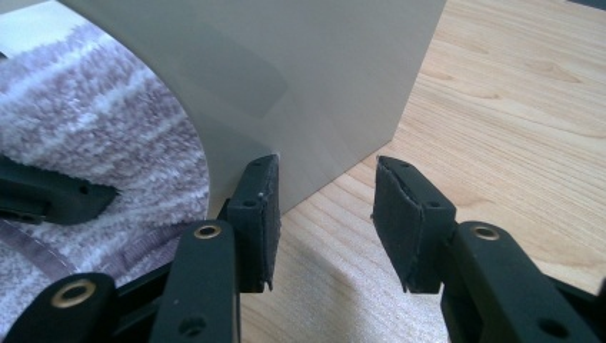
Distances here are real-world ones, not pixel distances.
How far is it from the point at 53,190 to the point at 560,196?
0.216 meters

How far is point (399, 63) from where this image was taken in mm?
121

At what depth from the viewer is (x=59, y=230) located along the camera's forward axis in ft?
0.350

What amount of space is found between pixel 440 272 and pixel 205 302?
0.053 meters

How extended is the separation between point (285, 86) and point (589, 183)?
179 mm

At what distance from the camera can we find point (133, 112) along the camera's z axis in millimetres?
90

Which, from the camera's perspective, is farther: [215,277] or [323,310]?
[323,310]

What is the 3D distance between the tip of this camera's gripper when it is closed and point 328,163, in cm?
2.8

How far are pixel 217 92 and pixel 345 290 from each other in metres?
0.088

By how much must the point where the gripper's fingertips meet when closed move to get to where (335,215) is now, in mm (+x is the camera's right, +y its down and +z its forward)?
(6, 13, 30)

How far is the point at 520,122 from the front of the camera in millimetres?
194

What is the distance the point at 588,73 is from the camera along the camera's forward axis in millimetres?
237

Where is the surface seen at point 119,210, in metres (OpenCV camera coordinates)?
(-0.064, 0.014, 0.108)

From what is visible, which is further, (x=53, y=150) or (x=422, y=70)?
(x=422, y=70)

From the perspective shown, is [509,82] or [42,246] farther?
[509,82]

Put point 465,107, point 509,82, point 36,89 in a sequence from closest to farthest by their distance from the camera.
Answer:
point 36,89 → point 465,107 → point 509,82

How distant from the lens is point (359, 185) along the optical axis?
15.4 centimetres

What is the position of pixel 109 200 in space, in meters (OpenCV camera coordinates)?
(-0.064, 0.010, 0.102)

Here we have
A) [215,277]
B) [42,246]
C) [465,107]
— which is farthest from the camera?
[465,107]

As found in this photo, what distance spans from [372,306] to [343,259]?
2.1 centimetres

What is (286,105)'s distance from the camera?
0.292 ft

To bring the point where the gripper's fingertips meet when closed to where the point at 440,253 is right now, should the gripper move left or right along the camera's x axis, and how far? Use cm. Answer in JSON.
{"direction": "right", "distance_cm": 2.4}

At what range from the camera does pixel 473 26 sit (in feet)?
0.912

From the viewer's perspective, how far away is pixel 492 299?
0.052 meters

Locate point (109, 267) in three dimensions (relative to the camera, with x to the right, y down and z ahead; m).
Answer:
(-0.069, 0.035, 0.110)

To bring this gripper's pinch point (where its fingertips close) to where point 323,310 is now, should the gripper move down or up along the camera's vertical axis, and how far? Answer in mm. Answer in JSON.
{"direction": "down", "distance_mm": 45}
